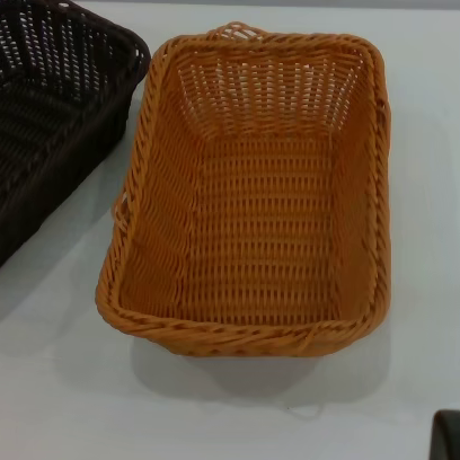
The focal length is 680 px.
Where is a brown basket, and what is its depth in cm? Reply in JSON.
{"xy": [256, 198], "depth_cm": 59.0}
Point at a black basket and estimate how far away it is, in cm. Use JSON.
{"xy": [9, 142], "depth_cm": 64.2}
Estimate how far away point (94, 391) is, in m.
0.509
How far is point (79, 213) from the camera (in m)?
0.598
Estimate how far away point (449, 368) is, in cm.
50.3
